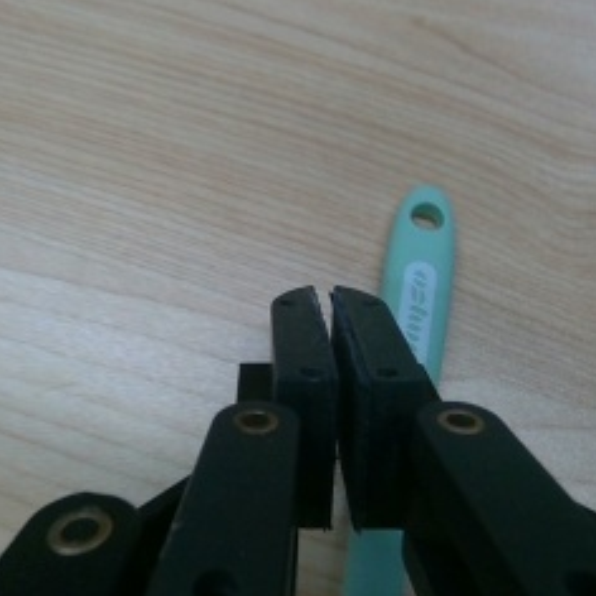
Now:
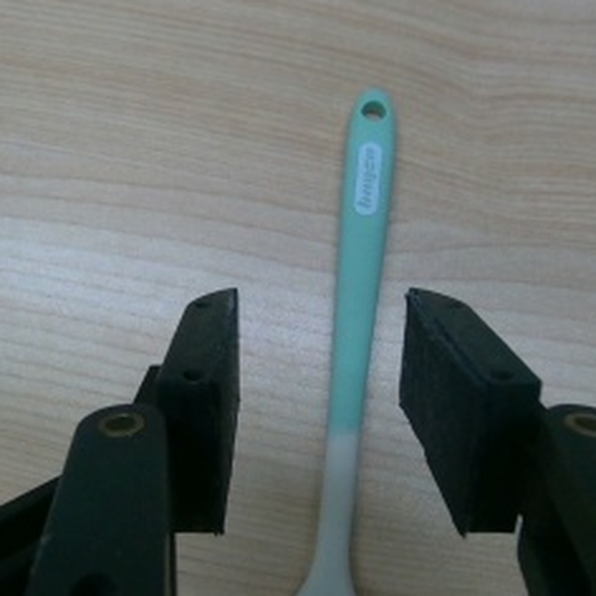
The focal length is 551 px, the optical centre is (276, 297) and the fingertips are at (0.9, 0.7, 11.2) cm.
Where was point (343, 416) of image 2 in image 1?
out of view
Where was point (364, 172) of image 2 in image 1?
[411, 305]
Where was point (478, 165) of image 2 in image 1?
[568, 306]
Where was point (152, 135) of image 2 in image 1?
[116, 216]
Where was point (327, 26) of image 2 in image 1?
[368, 95]
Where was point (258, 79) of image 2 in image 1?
[270, 155]
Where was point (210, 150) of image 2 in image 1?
[194, 246]
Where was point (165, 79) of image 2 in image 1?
[144, 143]
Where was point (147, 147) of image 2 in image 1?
[107, 233]
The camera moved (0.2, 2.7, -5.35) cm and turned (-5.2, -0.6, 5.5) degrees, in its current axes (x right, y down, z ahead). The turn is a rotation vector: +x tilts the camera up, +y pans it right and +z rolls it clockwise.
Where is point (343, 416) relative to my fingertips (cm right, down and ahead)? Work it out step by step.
Match in image 1: out of view, so can't triangulate
Depth ≈ 15.7 cm
Right of the camera = (x - centre x) · depth / focal length = (343 - 276) · 15.7 / 551 = 1.9 cm
Down from the camera = (y - centre y) · depth / focal length = (416 - 297) · 15.7 / 551 = 3.4 cm
Offset = (right, down, depth) - fingertips = (1.9, 3.4, 15.7) - (0.9, 0.7, 11.2) = (1.0, 2.7, 4.5) cm
If I closed now, would that point be between the fingertips? no
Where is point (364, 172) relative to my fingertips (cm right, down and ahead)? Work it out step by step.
Match in image 1: (411, 305)
Lens distortion: small
Without the rotation = (411, 305) rotated by (5.2, 0.6, -5.5) degrees = (415, 242)
Shift in y = 242 - 172 = 70 px
Pixels from centre = 242 - 297 = -55 px
Depth = (focal length · move down - pixels from centre · move ahead) / shift = (551 · 2.7 - (-55) · (-5.35)) / 70 = (1487.7 - 294.25) / 70 = 1193.45 / 70 = 17.0 cm
Right of the camera = (x - centre x) · depth / focal length = (364 - 276) · 17.0 / 551 = 2.7 cm
Down from the camera = (y - centre y) · depth / focal length = (172 - 297) · 17.0 / 551 = -3.9 cm
Offset = (right, down, depth) - fingertips = (2.7, -3.9, 17.0) - (0.9, 0.7, 11.2) = (1.8, -4.6, 5.8) cm
If I closed now, would that point be between the fingertips? no
